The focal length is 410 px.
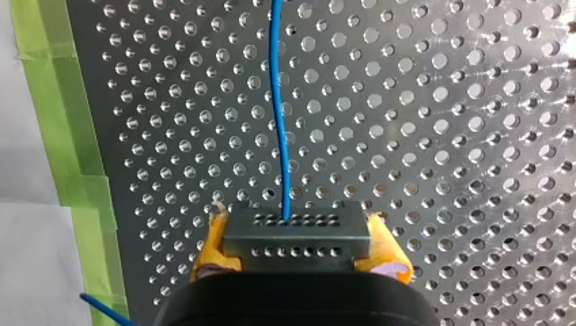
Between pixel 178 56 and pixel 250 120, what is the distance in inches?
2.65

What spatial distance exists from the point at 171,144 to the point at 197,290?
240 millimetres

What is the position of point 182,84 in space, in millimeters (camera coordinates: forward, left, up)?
(293, 77, 64)

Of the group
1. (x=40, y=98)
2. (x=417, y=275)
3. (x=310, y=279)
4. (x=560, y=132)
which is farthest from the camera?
(x=40, y=98)

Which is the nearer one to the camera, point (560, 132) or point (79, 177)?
point (560, 132)

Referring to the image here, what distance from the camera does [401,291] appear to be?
8.2cm

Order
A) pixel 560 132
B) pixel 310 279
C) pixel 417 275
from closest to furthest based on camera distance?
pixel 310 279, pixel 560 132, pixel 417 275

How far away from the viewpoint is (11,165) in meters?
0.348

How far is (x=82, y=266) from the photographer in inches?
14.07

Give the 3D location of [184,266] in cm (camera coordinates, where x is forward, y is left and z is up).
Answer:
(33.5, 8.6, -7.6)

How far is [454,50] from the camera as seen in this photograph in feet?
0.812

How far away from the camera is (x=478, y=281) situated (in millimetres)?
280

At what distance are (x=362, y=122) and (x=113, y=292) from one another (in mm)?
258

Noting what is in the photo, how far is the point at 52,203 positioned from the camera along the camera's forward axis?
34.8 centimetres

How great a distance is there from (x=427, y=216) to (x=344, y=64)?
11.6 cm

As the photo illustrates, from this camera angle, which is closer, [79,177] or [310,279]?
[310,279]

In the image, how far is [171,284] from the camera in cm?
34.0

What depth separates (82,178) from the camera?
1.096ft

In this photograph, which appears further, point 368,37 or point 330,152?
point 330,152

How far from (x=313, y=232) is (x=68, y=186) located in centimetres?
29.4

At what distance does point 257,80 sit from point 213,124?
0.045 meters

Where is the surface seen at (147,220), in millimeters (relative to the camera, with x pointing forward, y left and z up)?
(329, 114, -37)

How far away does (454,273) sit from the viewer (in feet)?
0.926
